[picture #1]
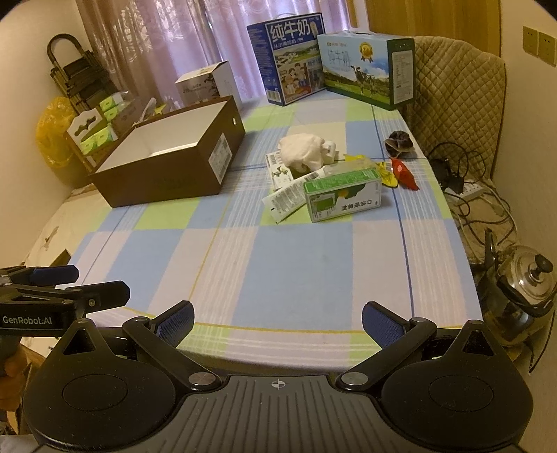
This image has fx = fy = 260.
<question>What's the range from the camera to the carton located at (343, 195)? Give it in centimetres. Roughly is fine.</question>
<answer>Somewhere near 37 centimetres.</answer>
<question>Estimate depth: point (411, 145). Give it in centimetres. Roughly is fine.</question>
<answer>Its depth is about 44 centimetres.</answer>
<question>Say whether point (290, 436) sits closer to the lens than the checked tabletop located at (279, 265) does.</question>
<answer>Yes</answer>
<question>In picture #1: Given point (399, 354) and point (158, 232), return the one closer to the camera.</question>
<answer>It looks like point (399, 354) is nearer.</answer>
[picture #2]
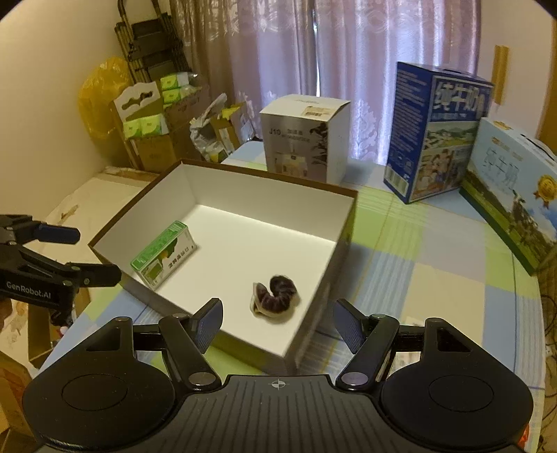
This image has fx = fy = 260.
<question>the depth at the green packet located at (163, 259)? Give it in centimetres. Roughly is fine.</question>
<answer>Maybe 40 centimetres.</answer>
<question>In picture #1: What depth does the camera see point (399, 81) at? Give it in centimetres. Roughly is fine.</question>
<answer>That's 54 centimetres.</answer>
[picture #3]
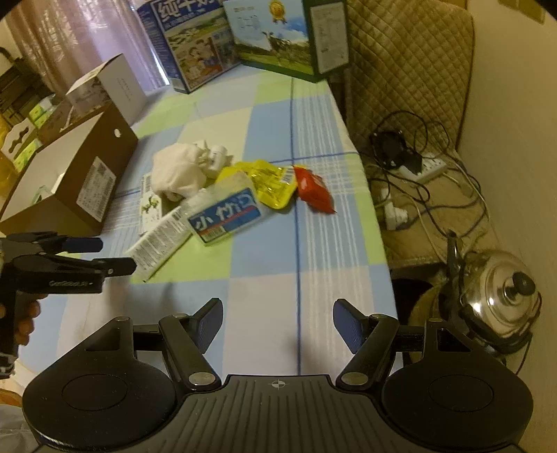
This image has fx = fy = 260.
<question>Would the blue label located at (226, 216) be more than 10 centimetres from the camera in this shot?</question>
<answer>Yes</answer>
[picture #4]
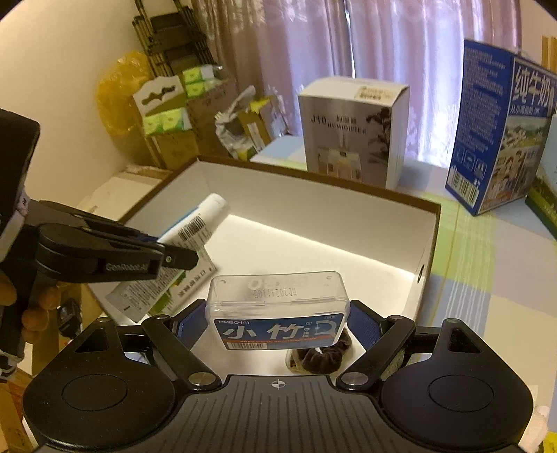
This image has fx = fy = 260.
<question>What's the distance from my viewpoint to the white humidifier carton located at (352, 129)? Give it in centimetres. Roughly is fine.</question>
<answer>31 centimetres from the camera.</answer>
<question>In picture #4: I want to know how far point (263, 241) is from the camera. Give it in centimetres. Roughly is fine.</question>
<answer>About 39 centimetres.</answer>
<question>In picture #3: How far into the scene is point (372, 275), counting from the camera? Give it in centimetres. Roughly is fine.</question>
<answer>25 centimetres or so.</answer>
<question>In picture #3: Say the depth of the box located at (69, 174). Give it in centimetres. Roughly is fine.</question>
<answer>The camera is 30 centimetres from the box located at (69, 174).</answer>
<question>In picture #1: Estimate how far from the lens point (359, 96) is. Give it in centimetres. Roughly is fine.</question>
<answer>I'd say 66 centimetres.</answer>
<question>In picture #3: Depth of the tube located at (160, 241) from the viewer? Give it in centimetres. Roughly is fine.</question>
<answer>Close to 31 centimetres.</answer>
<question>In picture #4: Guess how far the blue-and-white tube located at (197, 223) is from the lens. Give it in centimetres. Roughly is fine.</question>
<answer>Its depth is about 23 centimetres.</answer>
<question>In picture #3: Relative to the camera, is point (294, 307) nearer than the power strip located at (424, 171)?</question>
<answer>Yes</answer>
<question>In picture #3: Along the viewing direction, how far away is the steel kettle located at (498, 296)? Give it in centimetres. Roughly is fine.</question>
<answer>33 centimetres or so.</answer>
